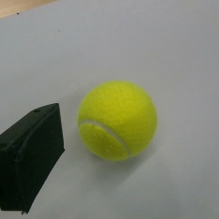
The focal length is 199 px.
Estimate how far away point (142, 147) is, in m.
0.154
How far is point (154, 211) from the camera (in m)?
0.173
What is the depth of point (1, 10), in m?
0.260
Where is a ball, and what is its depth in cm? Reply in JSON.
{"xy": [117, 120], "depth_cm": 13.8}
